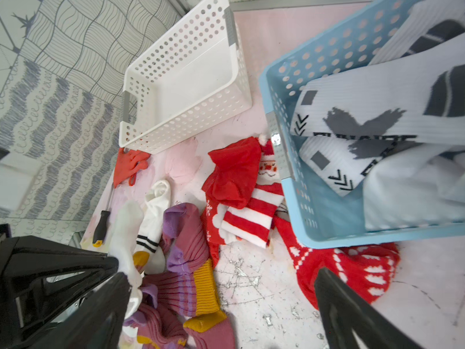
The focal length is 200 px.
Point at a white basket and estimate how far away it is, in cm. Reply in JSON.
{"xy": [190, 39], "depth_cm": 42.9}
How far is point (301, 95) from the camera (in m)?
0.263
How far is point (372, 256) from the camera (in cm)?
19.1
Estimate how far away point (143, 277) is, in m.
0.365
